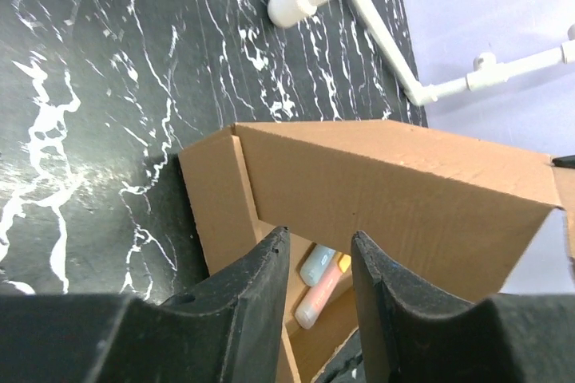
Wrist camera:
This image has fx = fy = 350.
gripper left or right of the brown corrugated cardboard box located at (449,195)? left
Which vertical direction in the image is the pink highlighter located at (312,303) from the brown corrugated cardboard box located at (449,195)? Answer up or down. down
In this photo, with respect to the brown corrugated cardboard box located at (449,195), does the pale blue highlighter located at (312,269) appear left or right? left
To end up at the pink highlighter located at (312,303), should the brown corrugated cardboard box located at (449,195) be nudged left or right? left
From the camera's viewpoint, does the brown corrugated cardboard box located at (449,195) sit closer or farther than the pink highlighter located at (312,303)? closer
